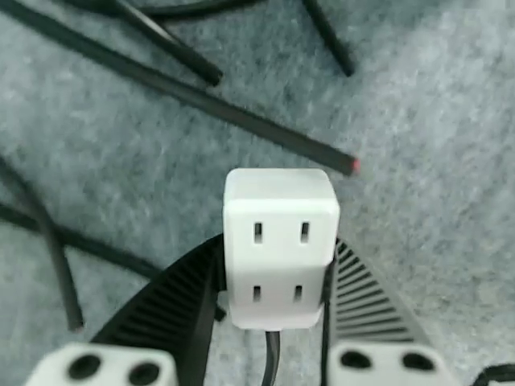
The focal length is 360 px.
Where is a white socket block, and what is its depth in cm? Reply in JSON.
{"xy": [282, 212], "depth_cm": 9.9}
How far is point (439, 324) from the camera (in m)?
0.159
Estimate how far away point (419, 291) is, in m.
0.153
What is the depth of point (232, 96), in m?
0.126
